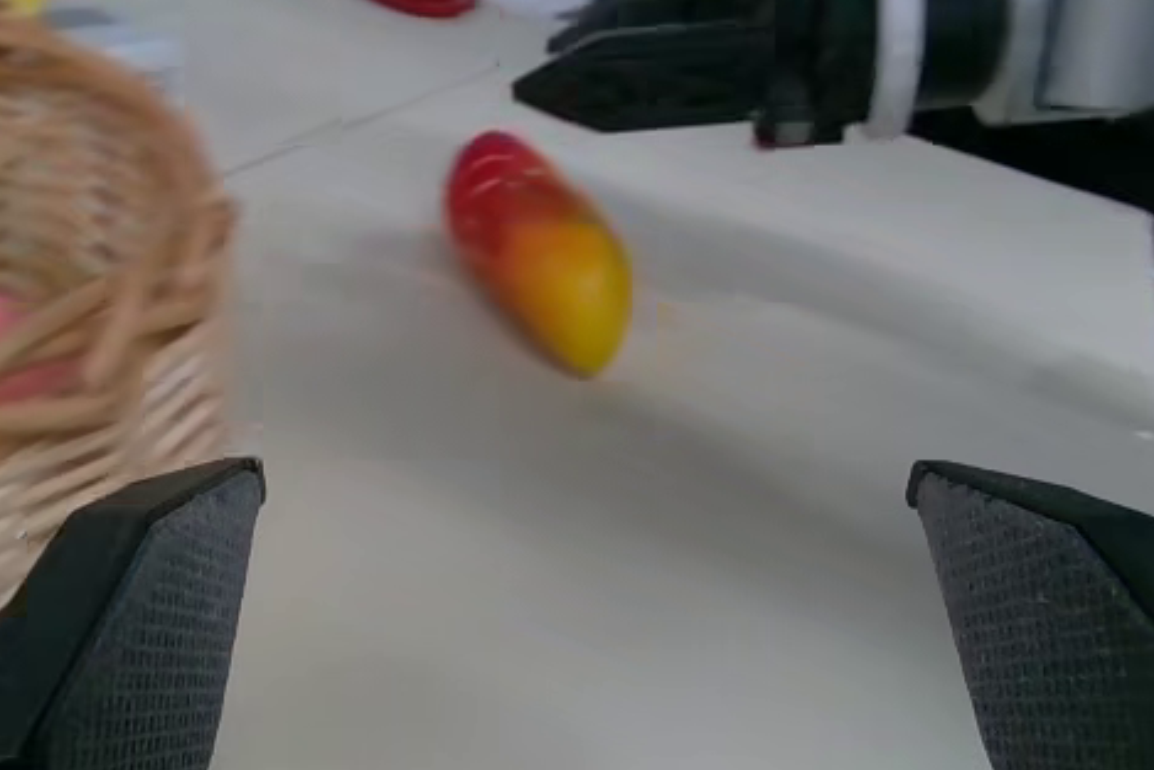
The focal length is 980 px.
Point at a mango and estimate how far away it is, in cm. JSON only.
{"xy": [542, 247], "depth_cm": 32.4}
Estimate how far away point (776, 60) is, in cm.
26.9
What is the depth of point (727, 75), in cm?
27.3
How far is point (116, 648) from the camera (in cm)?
6.8
